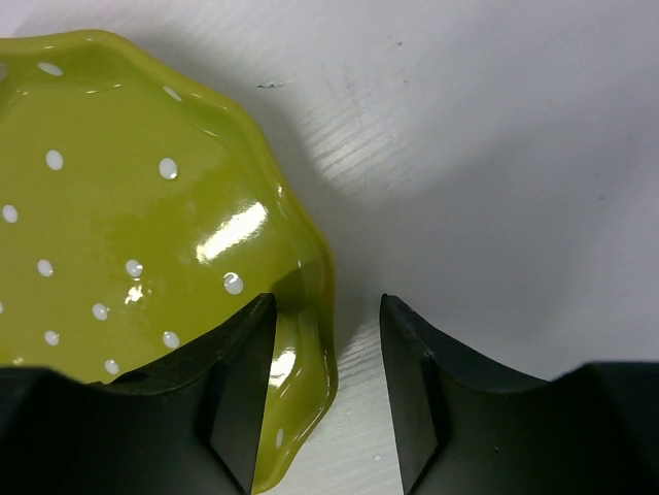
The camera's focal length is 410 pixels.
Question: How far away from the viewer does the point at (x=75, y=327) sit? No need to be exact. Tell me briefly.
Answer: 7 inches from the camera.

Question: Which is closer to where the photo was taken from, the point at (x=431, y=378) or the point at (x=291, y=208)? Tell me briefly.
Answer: It's the point at (x=431, y=378).

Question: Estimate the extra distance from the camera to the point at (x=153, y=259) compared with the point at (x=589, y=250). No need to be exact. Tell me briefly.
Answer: Just about 1 inch.

